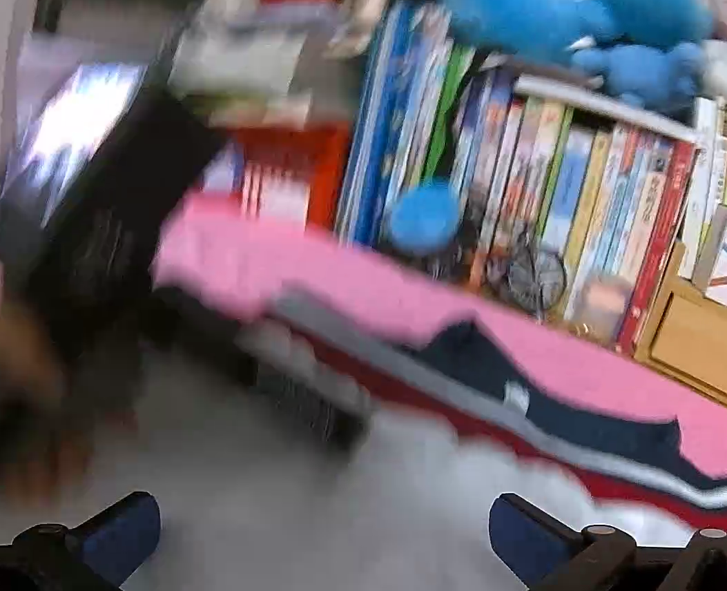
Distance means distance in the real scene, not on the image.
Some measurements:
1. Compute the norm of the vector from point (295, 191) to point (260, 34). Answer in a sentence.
The distance is about 7.7 inches.
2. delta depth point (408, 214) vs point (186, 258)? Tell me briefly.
Looks like 3.1 inches.
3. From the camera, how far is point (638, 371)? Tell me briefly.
17.2 inches, roughly.
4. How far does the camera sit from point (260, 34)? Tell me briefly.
Around 21.3 inches.
